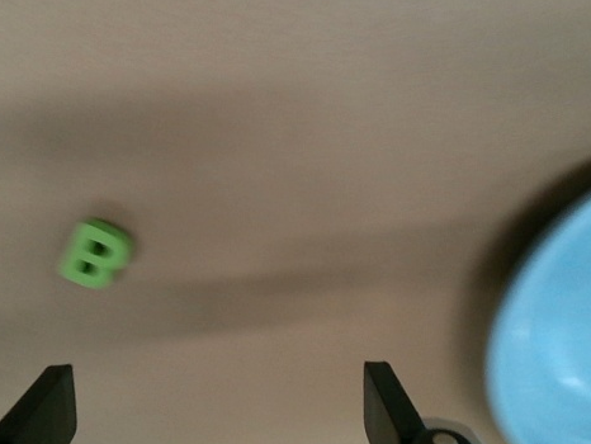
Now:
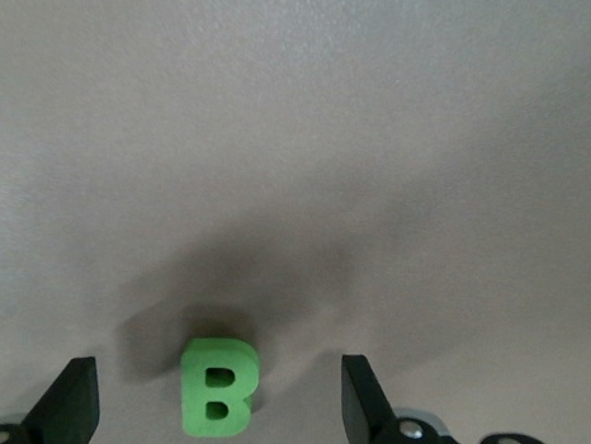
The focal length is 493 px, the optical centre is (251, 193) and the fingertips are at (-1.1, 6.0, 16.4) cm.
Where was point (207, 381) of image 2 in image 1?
[86, 247]
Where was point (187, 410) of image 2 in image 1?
[64, 258]
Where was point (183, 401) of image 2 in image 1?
[63, 252]
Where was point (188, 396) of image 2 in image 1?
[68, 250]
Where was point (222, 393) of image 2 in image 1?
[93, 258]
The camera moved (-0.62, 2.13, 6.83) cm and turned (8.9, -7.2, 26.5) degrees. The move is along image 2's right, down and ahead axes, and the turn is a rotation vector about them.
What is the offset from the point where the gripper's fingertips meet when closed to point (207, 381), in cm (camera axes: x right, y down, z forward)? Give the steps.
Same point in image 1: (86, 247)
Lens distortion: small
Corrected for the turn = (86, 247) rotated by (-8.9, 7.2, -26.5) degrees = (204, 377)
Parallax in y = 377 − 381 = -4 px, too small to triangulate
Depth ≈ 15.9 cm
Right of the camera = (x − centre x) × depth ÷ focal length = (207 − 251) × 15.9 ÷ 493 = -1.4 cm
Down from the camera = (y − centre y) × depth ÷ focal length = (381 − 193) × 15.9 ÷ 493 = 6.1 cm
From the fingertips = (right, down, depth) − fingertips = (-1.4, 6.1, 15.9) − (-1.1, 6.0, 16.4) = (-0.3, 0.1, -0.5) cm
Between the fingers? yes
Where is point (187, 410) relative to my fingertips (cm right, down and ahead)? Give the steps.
Same point in image 1: (64, 258)
Lens distortion: small, but the shift is too small to rely on once the turn is undone
Depth ≈ 15.9 cm
Right of the camera = (x − centre x) × depth ÷ focal length = (187 − 251) × 15.9 ÷ 493 = -2.1 cm
Down from the camera = (y − centre y) × depth ÷ focal length = (410 − 193) × 15.9 ÷ 493 = 7.0 cm
From the fingertips = (right, down, depth) − fingertips = (-2.1, 7.0, 15.9) − (-1.1, 6.0, 16.4) = (-1.0, 1.0, -0.5) cm
Between the fingers? maybe
